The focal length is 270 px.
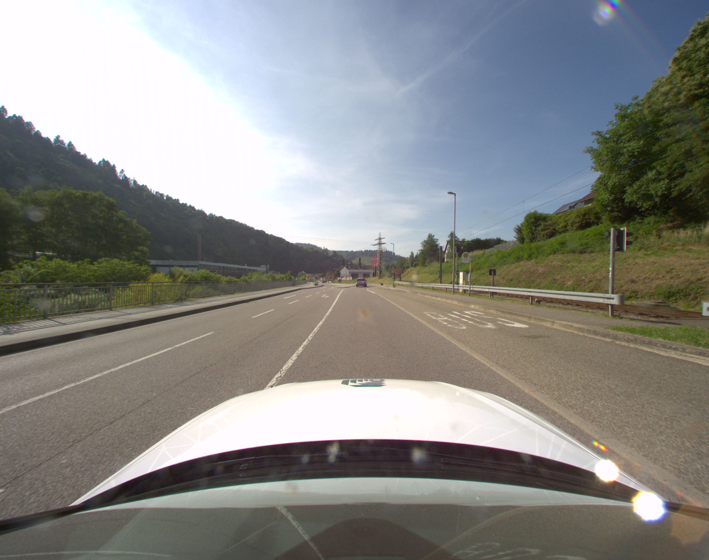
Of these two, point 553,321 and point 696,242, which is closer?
point 553,321

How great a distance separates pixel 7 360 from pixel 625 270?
91.1 ft

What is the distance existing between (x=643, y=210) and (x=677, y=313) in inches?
928

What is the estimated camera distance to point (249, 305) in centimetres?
1593

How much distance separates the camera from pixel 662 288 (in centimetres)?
1443

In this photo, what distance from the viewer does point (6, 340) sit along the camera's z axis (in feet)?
20.6

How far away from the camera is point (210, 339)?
687 cm

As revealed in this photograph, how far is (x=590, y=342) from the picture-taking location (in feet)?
19.2

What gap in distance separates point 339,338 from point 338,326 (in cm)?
161

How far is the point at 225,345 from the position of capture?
624 centimetres

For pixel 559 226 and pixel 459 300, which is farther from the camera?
pixel 559 226

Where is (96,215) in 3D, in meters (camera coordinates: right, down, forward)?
(-72.93, -17.37, 73.52)

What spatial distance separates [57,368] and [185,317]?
6.76 meters

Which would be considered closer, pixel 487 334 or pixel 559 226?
pixel 487 334

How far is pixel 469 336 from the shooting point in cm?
664

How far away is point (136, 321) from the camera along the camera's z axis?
9328 millimetres

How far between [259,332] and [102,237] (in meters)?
96.1

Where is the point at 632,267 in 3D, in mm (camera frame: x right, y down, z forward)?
(17922, -705, 17413)

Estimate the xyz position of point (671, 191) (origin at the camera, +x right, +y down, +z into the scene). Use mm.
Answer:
(21699, -5987, 18431)

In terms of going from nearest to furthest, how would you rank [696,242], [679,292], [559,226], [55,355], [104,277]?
[55,355] < [679,292] < [696,242] < [559,226] < [104,277]

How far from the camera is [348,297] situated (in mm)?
20576

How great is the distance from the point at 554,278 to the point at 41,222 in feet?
320

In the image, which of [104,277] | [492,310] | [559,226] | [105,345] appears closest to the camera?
[105,345]
